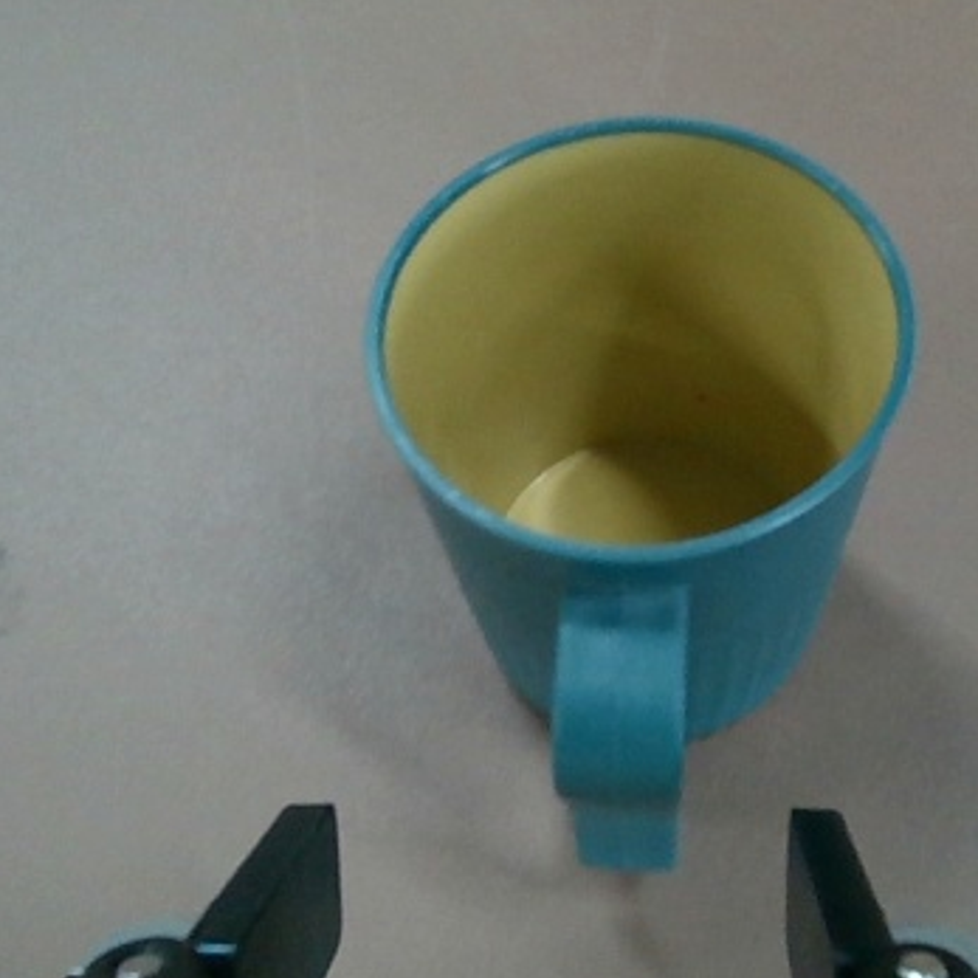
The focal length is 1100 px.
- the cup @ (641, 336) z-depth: 0.222 m
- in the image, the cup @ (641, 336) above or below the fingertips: above
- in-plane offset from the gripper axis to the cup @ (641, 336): 0.013 m right, then 0.086 m up
